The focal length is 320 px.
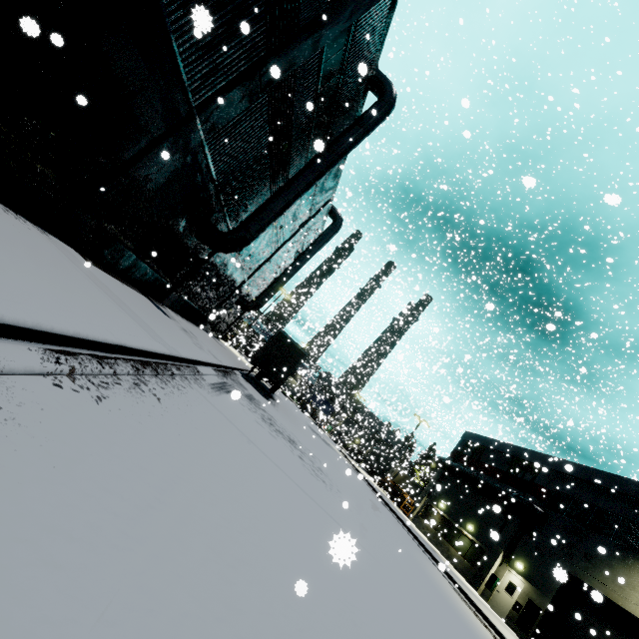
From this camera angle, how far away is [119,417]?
3.57 m

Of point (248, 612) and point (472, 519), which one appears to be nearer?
point (248, 612)

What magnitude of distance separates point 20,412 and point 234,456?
3.70 meters

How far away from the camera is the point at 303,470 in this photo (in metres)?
9.77

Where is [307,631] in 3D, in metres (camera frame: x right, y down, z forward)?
(-0.12, 2.91, 2.98)

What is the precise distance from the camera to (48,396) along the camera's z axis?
113 inches

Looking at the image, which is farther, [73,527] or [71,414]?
[71,414]

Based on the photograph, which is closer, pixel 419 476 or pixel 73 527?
pixel 73 527

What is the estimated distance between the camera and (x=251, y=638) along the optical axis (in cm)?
236

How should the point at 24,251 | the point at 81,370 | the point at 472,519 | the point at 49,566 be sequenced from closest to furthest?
the point at 49,566 < the point at 81,370 < the point at 24,251 < the point at 472,519

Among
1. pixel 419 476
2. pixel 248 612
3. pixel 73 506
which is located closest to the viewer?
pixel 73 506

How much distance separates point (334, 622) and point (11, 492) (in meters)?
3.47

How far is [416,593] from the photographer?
7977 mm

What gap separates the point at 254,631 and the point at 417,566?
1236 cm

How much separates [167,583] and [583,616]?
24461 millimetres

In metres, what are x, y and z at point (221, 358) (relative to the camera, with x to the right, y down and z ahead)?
(-5.02, 2.01, 16.31)

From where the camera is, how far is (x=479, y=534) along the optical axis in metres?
24.4

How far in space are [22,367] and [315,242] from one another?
2716 centimetres

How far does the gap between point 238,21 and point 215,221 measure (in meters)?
7.59

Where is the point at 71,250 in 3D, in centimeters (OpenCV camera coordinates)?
(-658, -184, 847)

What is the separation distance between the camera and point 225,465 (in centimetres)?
493

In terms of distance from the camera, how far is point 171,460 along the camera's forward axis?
367 cm

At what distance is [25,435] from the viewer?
228 centimetres
